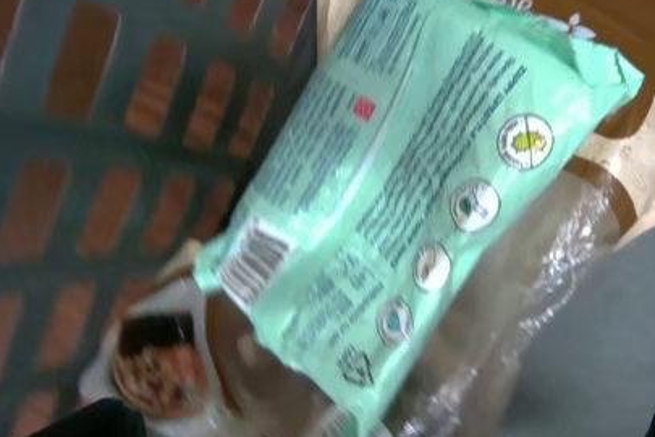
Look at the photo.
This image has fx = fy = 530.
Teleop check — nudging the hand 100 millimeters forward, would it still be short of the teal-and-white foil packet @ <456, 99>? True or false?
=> False
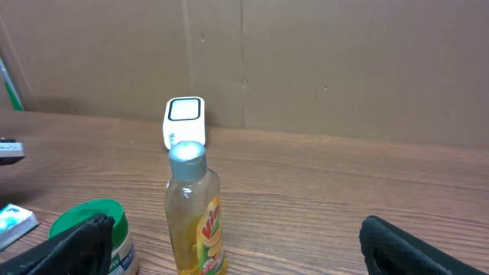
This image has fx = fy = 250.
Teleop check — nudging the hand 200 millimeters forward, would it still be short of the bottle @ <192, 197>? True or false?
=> False
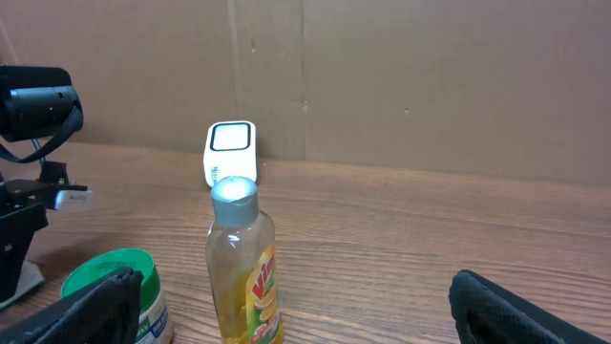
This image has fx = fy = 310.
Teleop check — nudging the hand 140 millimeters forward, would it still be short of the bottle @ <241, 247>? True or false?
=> False
